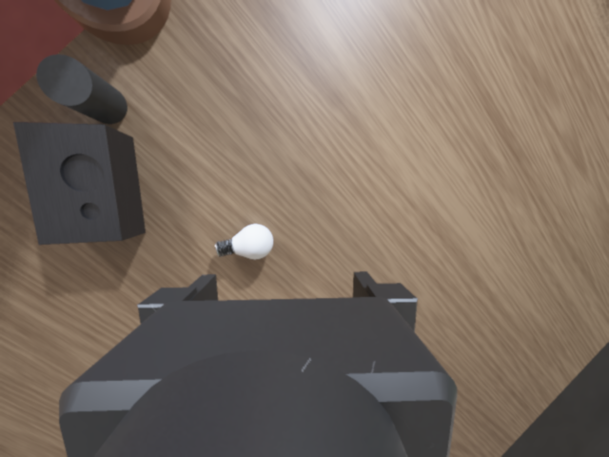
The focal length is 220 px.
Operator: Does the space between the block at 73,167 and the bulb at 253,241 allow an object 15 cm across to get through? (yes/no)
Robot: no
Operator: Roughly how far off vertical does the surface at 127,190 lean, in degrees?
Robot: 0
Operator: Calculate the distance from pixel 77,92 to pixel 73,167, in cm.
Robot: 6
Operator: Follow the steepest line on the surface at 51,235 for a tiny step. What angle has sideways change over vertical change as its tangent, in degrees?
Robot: 90
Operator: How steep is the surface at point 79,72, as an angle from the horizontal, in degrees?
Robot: 0
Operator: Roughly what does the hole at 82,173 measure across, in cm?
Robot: 3
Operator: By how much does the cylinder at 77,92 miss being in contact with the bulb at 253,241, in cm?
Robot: 14
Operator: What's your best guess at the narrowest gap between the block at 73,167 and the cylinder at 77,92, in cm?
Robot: 1
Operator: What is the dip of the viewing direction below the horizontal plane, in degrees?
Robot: 76
